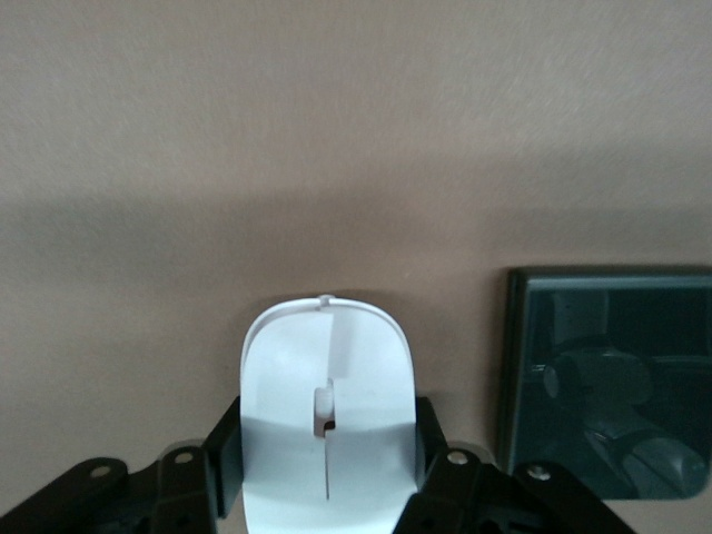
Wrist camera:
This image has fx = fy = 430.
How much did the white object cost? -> Can't tell from a photo.
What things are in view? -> A white computer mouse, black gripper fingers and a dark glossy square object on a beige surface.
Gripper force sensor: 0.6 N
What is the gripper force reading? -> The gripper force reading is 0.6 N.
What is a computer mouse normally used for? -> It is used to move the pointer and click on things on a computer screen.
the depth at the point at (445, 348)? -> 6.0 in from the camera.
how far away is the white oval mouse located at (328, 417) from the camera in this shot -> Estimated at 5.4 in.
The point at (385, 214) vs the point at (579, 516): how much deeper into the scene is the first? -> The point at (385, 214) is farther by 1.9 in.
